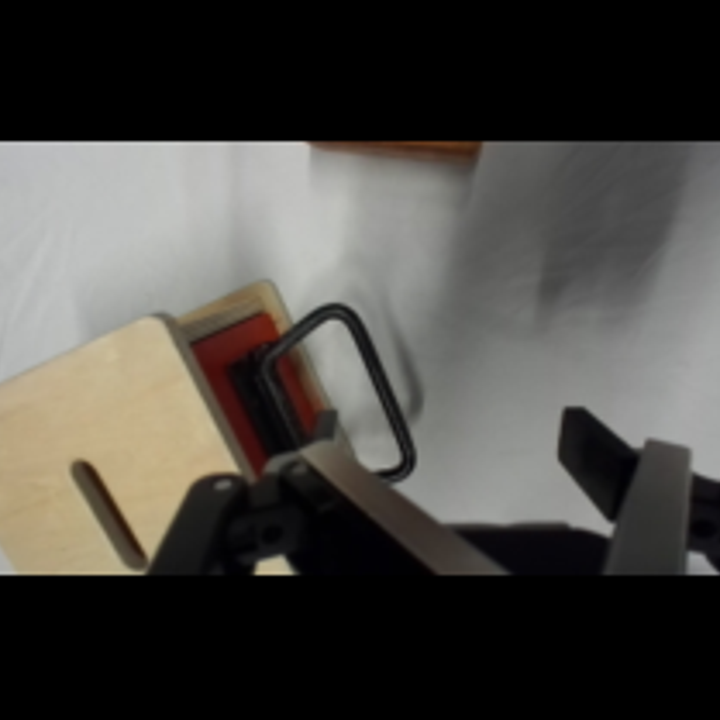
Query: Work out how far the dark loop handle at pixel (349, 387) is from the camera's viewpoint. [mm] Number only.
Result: 269
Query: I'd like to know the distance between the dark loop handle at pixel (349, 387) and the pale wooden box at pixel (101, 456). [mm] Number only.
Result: 138
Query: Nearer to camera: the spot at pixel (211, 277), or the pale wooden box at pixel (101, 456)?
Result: pale wooden box at pixel (101, 456)
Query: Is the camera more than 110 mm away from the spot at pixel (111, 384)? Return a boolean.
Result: True
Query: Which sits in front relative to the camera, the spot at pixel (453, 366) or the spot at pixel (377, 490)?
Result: spot at pixel (377, 490)
